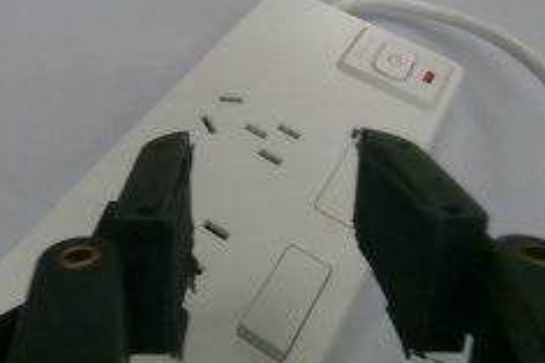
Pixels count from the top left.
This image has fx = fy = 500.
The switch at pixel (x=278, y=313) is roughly 1.4cm across.
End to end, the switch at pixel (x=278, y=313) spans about 2.8cm.
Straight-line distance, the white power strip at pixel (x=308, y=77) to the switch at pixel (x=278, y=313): 8.8cm.
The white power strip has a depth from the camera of 18.3cm.
